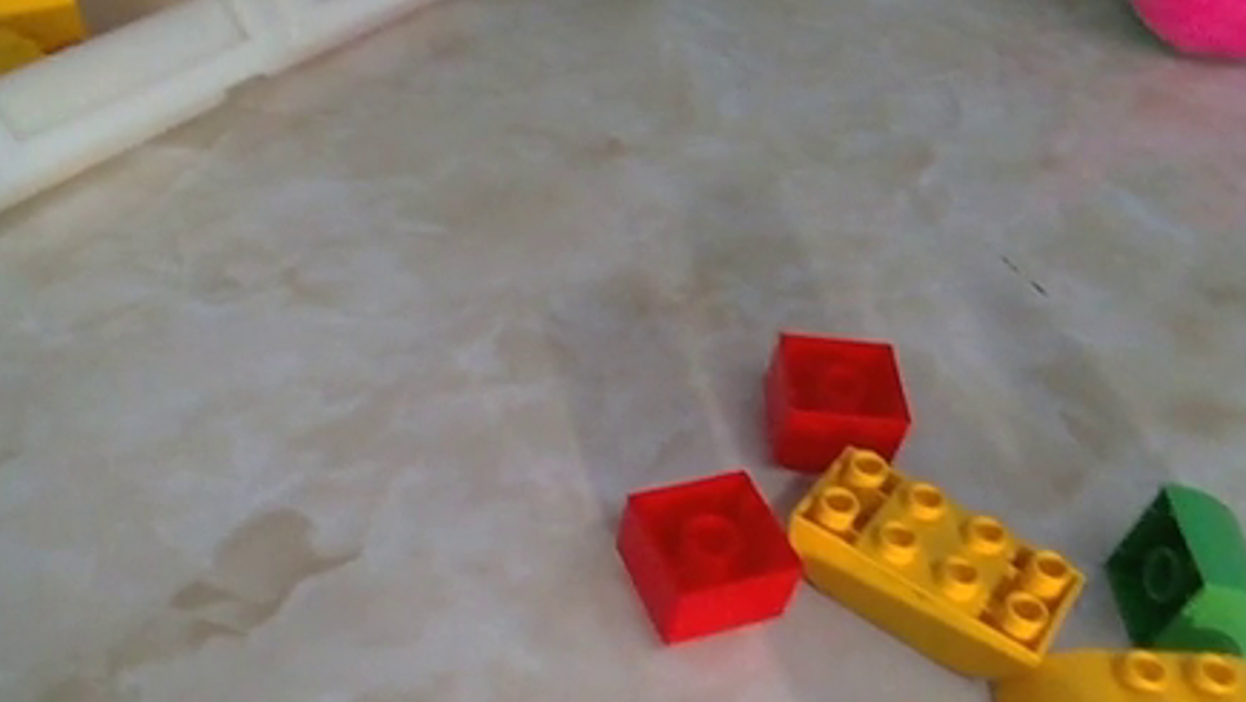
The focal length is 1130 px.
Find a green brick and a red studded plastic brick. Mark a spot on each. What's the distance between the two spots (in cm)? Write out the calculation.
Green brick: at (1193, 591), depth ≈ 25.6 cm
Red studded plastic brick: at (700, 545), depth ≈ 26.0 cm
Gap across the image ≈ 11.3 cm
Depth gap = 26.0 - 25.6 = 0.4 cm
Straight-line distance = √(gap across the image² + depth gap²) = √(11.3² + 0.4²) = 11.3 cm
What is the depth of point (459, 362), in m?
0.33
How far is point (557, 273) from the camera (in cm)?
35.5
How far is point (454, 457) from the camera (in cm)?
30.0
